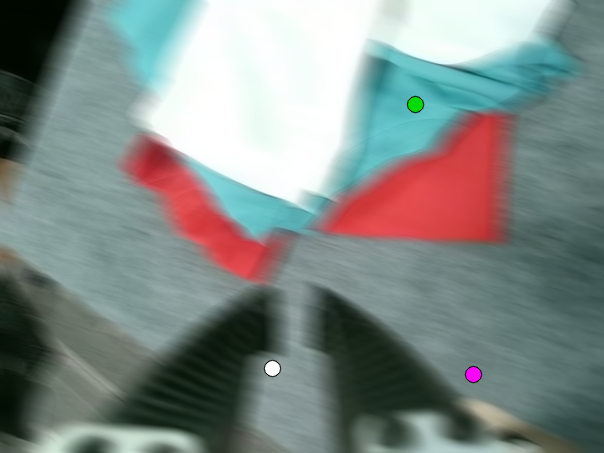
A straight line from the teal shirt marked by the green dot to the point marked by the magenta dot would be 6 inches long.
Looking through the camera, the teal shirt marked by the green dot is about 10 inches away.
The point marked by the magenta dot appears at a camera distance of 10 inches.
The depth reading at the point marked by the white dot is 12 inches.
